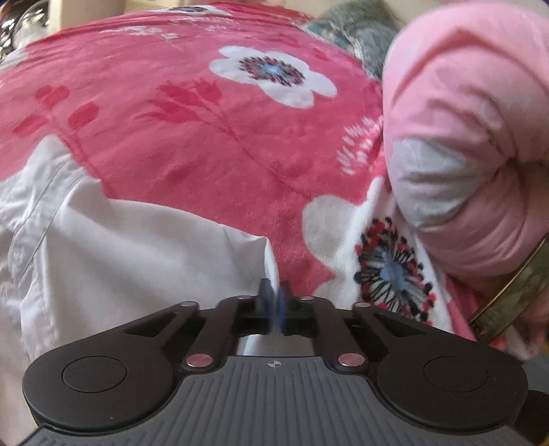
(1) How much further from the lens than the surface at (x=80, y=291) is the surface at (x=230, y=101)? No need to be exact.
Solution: 183mm
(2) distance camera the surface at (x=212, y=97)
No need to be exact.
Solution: 286mm
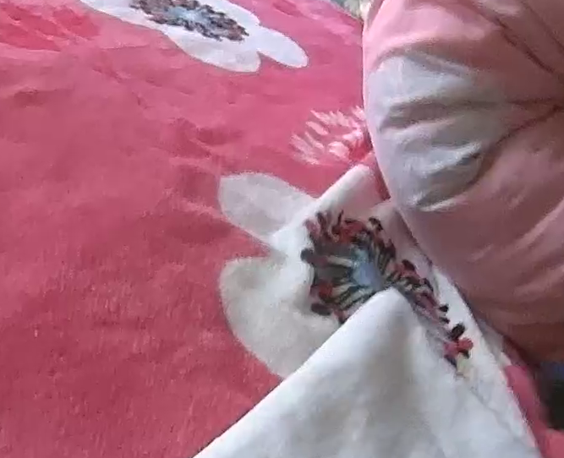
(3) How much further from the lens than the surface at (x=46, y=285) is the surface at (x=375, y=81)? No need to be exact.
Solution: 131mm
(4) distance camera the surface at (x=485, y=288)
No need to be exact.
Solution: 338mm
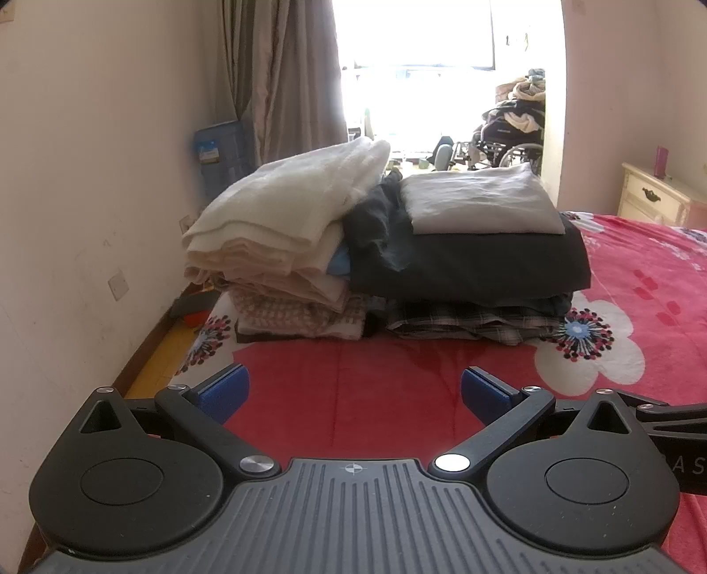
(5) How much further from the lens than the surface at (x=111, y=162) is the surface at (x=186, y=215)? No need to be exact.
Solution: 502mm
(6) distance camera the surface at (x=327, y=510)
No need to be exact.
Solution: 49mm
